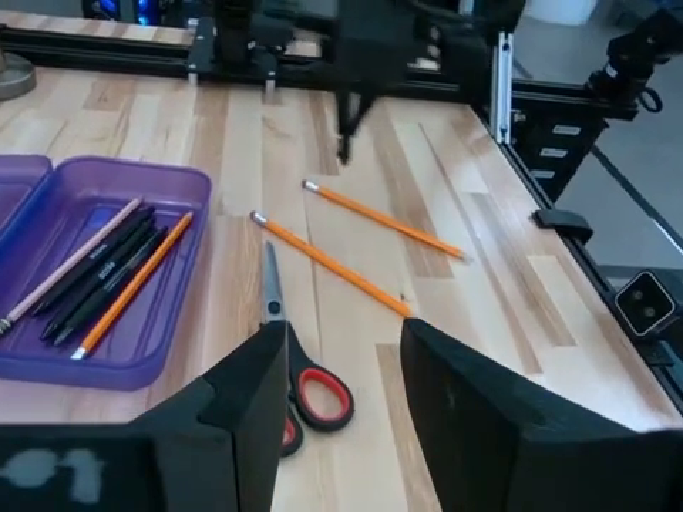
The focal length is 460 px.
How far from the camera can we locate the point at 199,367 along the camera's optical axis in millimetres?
319

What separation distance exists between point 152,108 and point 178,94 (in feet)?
0.165

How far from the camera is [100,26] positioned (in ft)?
2.288

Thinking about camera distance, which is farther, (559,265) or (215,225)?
(559,265)

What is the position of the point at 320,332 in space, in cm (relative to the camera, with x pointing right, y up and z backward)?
(-1.7, -6.0, -36.2)

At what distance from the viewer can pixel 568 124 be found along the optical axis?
769mm

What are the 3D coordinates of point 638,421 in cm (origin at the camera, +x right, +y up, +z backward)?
(22.1, -12.5, -35.8)

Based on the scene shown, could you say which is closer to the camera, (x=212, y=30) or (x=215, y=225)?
(x=215, y=225)

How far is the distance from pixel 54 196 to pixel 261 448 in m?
0.407

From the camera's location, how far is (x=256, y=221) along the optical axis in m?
0.439

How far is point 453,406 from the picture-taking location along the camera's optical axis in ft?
0.260

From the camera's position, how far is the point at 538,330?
0.408 meters

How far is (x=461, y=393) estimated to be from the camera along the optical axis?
0.076 meters

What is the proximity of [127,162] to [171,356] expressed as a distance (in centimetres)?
19.7

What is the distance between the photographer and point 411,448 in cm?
30.7

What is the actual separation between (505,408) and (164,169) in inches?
16.12

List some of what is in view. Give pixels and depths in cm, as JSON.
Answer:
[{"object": "scissors", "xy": [303, 384], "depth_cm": 31.8}]

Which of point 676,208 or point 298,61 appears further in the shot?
point 676,208
